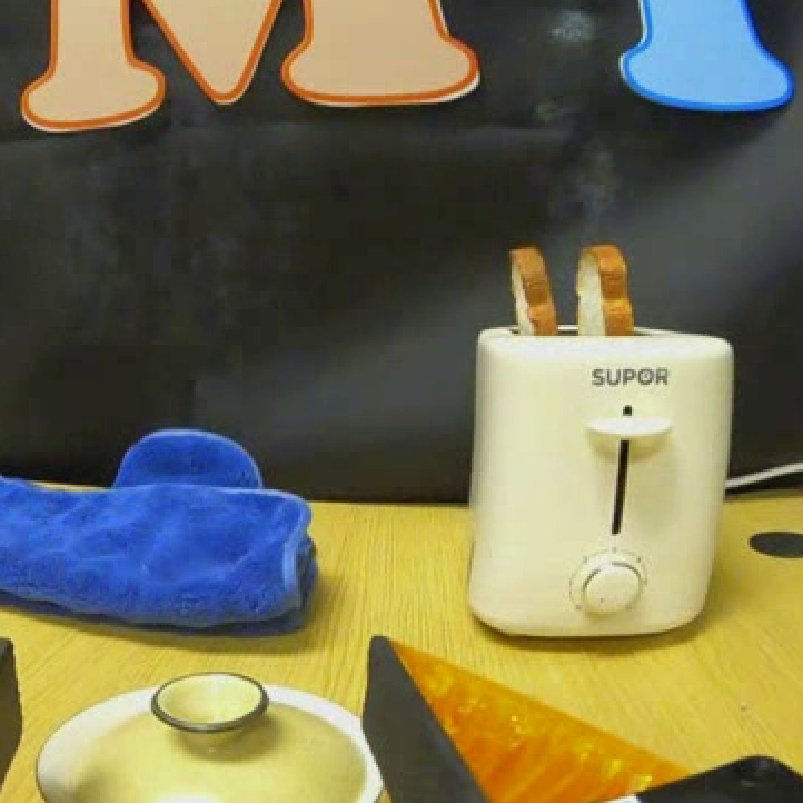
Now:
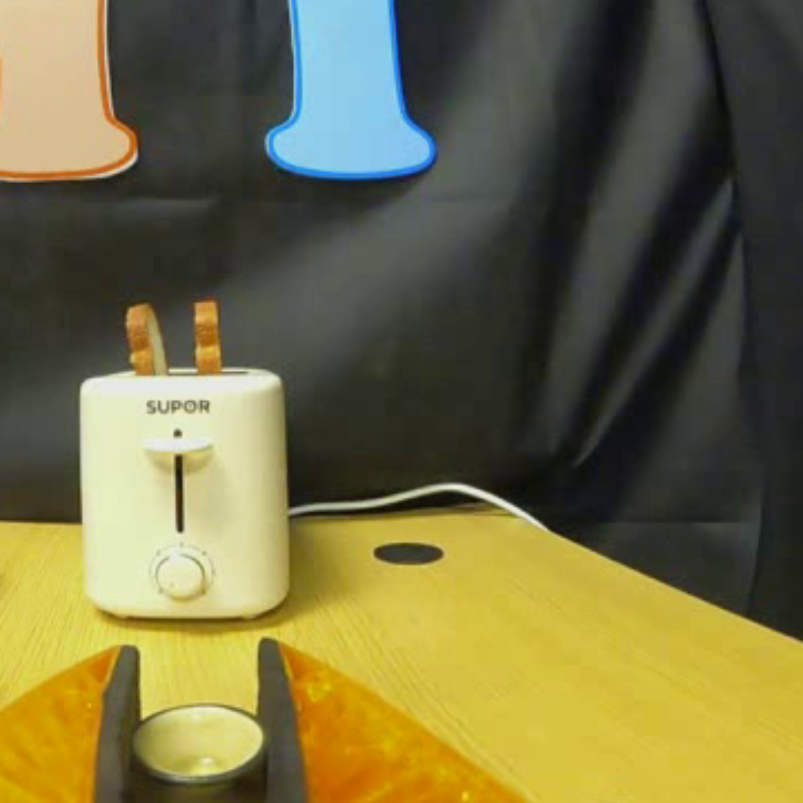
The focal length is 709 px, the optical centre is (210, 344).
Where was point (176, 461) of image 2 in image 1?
[622, 446]
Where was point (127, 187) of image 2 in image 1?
[468, 115]
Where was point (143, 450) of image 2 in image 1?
[583, 432]
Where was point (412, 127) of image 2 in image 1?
[766, 56]
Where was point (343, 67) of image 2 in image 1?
out of view
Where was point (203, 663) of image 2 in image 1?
[635, 696]
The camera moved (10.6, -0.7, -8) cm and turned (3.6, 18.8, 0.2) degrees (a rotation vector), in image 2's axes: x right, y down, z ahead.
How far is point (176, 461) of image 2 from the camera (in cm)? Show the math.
Match in image 1: (622, 446)
Lens distortion: too large to triangulate
Estimated depth ≈ 40.4 cm
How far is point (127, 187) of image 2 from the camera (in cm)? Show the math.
Match in image 1: (468, 115)
Lens distortion: too large to triangulate
Estimated depth ≈ 64.0 cm
